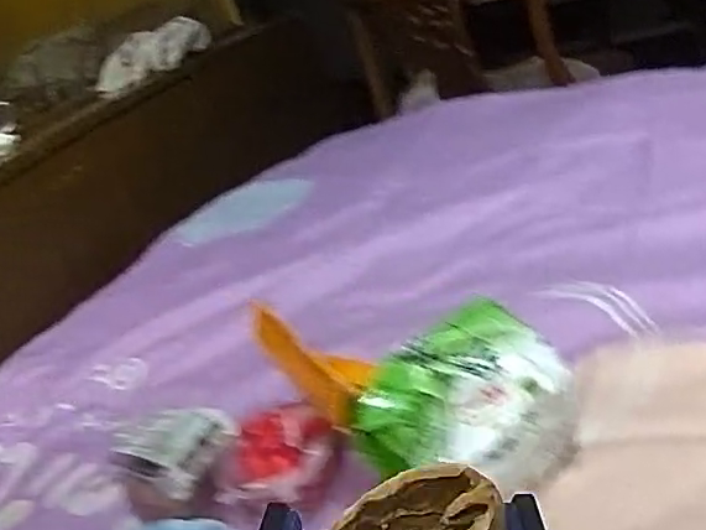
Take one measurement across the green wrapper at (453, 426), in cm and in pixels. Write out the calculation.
Real size ~ 8.7 cm
Edges: (382, 475), (557, 355)
Apparent size = sqrt((557 - 382)**2 + (475 - 355)**2) = 212 px
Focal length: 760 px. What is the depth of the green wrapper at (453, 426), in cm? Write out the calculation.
Depth = focal length * real size / apparent size = 760 * 8.7 / 212 = 31.2 cm
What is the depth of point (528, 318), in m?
0.411
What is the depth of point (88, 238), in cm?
83.2
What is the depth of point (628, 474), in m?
0.290
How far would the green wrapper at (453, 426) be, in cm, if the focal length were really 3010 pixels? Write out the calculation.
Depth = focal length * real size / apparent size = 3010 * 8.7 / 212 = 123.5 cm
